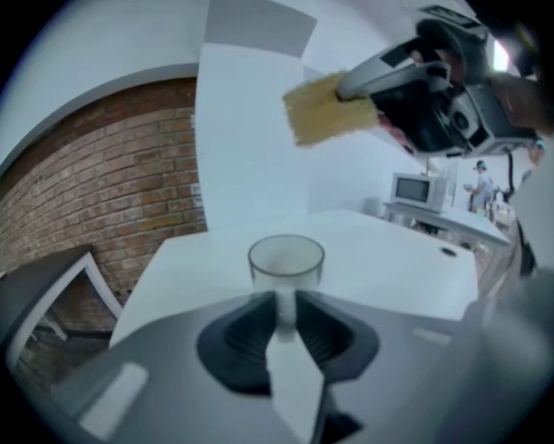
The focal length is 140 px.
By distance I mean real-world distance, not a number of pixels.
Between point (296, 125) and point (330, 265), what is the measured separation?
245 mm

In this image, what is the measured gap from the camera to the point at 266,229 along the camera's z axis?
445 millimetres

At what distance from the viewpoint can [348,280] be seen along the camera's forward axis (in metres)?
0.210

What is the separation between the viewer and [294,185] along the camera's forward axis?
0.525 meters

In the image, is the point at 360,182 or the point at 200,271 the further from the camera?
the point at 360,182

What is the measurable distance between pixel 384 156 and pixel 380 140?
0.172m

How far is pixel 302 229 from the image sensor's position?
0.435 meters

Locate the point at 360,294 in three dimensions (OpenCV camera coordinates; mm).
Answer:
(130, 114, 177)

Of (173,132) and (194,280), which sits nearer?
(194,280)

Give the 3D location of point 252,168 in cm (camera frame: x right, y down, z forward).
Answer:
(-8.4, -18.3, 44.6)

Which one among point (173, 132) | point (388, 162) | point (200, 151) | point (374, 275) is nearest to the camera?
point (374, 275)

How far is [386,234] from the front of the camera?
0.361m

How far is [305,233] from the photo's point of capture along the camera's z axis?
0.401m

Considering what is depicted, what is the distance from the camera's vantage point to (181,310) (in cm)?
15.5

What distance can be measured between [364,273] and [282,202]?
380mm

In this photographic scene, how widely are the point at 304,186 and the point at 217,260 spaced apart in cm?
42.4

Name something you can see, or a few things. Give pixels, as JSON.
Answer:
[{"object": "red brick wall", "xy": [102, 174]}, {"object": "microwave", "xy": [418, 191]}]

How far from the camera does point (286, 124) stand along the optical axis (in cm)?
44.3
